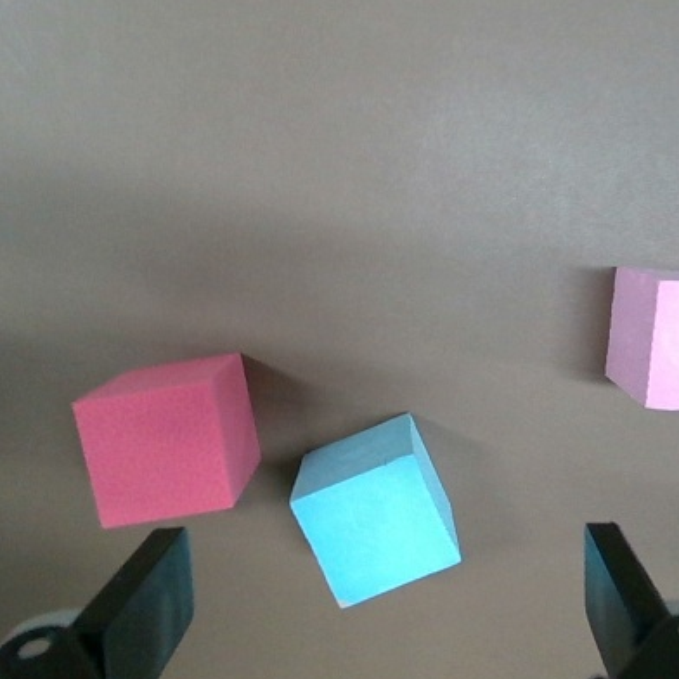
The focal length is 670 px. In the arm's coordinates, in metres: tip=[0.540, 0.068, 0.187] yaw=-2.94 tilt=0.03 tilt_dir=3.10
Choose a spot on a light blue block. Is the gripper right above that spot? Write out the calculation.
Light blue block: at (375, 508)
Spot straight below the gripper: (399, 360)
Gap right in the picture ≈ -0.011 m
Gap up in the picture ≈ -0.054 m
Picture right, in the arm's axes = (cos(yaw), sin(yaw)) = (cos(-2.94), sin(-2.94)) = (-0.980, -0.200)
Picture up, in the arm's axes = (-sin(yaw), cos(yaw)) = (0.200, -0.980)
Move = gap right × picture right + gap up × picture up = -0.011 × (-0.980, -0.200) + (-0.054) × (0.200, -0.980) = (0.000, 0.055) m
Goal = tip + move = (0.540, 0.068) + (0.000, 0.055) = (0.540, 0.123) m
Length of the move = √(0.000² + 0.055²) = 0.055 m
Lined up (within 0.02 m)? 0.055 ≥ 0.02, so no
